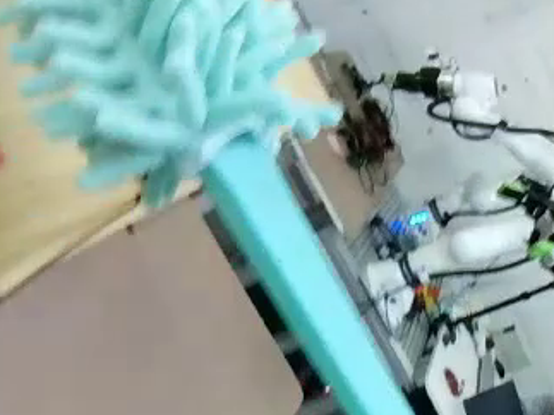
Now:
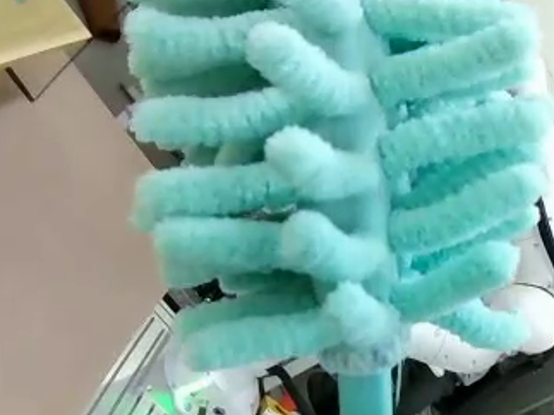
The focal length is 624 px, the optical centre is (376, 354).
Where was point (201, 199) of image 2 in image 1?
moved
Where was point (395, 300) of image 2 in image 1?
moved
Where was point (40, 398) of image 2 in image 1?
out of view
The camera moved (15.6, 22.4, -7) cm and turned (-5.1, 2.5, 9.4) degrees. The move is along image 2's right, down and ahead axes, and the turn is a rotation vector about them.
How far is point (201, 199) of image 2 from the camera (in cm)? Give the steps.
Match in image 1: it moved, so can't triangulate
Depth ≈ 9.4 cm
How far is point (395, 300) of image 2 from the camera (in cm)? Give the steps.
Match in image 1: it moved, so can't triangulate
Depth ≈ 10.7 cm
